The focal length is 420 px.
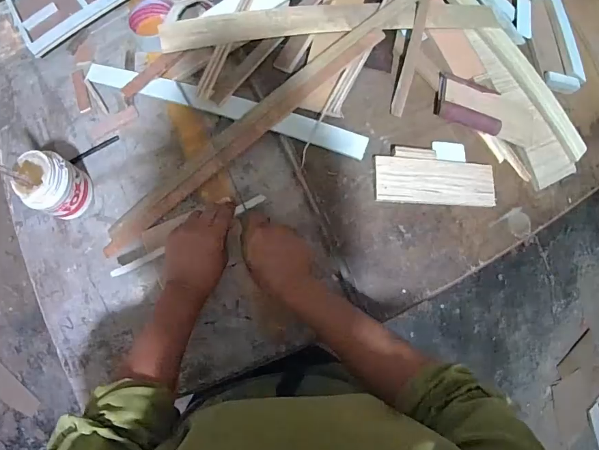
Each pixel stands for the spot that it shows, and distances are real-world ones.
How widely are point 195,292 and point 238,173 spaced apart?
0.648 ft

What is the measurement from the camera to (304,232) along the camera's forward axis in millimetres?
612

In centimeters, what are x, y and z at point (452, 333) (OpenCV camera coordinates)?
(60.1, 40.9, 150.6)

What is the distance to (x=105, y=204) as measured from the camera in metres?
0.575

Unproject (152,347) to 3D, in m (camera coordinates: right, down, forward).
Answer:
(-0.149, 0.128, 0.403)

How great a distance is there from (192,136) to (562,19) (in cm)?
74.9

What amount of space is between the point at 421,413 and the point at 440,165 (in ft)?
1.155

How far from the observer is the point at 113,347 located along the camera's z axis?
0.550m

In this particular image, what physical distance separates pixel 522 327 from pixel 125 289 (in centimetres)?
158.9

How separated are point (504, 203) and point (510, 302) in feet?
3.792

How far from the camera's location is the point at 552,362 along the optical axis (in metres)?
1.557

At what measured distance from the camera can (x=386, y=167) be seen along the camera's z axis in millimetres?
562

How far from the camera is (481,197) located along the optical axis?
1.880 ft

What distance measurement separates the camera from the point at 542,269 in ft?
5.194

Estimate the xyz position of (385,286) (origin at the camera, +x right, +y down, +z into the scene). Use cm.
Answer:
(11.6, 8.1, 54.8)

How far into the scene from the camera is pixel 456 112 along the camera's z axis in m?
0.575

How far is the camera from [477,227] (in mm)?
581

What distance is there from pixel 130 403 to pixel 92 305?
27.6 cm
